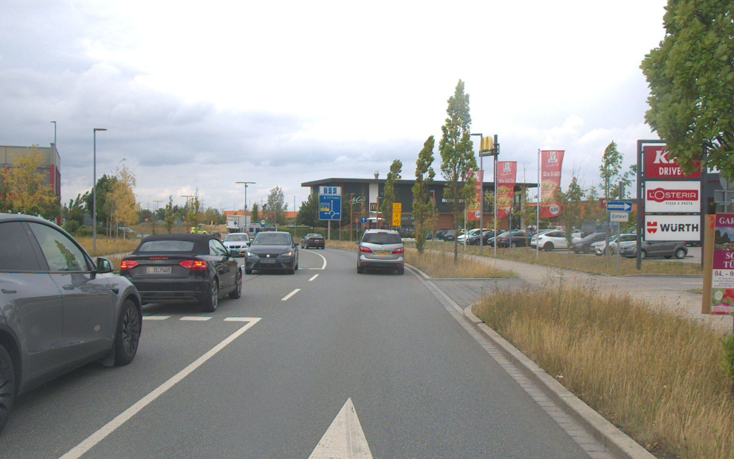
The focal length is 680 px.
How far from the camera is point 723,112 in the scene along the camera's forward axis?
5.63 metres

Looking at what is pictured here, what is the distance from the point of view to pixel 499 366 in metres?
8.07

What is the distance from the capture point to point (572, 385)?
21.5ft

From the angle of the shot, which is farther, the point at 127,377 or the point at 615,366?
the point at 127,377

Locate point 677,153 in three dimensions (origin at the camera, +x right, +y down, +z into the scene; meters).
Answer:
(2.82, -0.66, 6.18)

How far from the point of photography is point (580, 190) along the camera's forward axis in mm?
38649

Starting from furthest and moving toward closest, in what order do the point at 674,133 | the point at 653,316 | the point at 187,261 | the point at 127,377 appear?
1. the point at 187,261
2. the point at 653,316
3. the point at 127,377
4. the point at 674,133

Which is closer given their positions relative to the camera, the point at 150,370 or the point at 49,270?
the point at 49,270

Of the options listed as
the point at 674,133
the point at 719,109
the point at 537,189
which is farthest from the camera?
the point at 537,189

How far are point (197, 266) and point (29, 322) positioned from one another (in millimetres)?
6779

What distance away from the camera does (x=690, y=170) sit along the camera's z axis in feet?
20.1

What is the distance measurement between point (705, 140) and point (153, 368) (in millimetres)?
5947

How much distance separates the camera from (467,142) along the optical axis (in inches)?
1048

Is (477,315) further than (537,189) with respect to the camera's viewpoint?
No

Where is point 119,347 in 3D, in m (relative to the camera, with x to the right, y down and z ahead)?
(-2.67, 1.22, 7.35)

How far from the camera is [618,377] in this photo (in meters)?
6.13

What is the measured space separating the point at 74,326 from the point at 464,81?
2257 centimetres

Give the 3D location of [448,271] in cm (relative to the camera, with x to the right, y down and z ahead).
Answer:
(293, 144, 2447)

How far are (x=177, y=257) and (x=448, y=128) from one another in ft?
55.1

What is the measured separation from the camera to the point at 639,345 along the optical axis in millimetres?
8067

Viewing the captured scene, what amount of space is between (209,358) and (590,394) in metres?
4.34

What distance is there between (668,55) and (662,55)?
345 millimetres

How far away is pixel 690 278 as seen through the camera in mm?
21139
